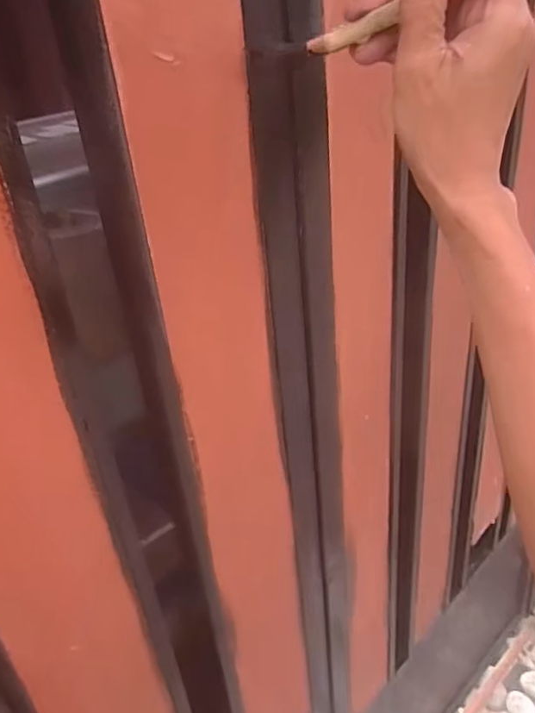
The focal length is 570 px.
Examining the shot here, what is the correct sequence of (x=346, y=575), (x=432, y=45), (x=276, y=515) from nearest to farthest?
1. (x=432, y=45)
2. (x=276, y=515)
3. (x=346, y=575)

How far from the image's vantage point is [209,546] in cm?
50.8

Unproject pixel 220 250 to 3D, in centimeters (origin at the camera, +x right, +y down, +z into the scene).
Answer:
(-3.4, -7.6, 40.1)

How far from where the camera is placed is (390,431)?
0.67m

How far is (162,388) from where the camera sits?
0.41m

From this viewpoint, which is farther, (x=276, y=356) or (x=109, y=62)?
(x=276, y=356)

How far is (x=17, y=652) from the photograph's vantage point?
42.6 centimetres

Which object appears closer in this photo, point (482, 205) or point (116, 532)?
point (482, 205)

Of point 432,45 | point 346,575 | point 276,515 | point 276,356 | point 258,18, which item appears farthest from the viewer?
point 346,575

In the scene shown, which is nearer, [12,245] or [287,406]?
[12,245]

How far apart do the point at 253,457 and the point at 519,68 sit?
357 millimetres

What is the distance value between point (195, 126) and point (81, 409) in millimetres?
196

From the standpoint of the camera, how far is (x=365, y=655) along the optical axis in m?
0.85

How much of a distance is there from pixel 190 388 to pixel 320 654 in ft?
1.58

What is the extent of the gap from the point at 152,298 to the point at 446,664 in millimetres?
1242

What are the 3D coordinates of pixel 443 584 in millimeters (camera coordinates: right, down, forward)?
(299, 389, 997)

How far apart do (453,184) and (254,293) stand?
196 millimetres

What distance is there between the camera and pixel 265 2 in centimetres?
35.6

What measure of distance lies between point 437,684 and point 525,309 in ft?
4.10

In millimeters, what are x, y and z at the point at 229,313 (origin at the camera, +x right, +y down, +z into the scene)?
(-29, -33, 431)

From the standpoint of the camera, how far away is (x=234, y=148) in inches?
14.92

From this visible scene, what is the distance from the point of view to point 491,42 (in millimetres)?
246

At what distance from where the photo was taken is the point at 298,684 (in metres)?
0.72
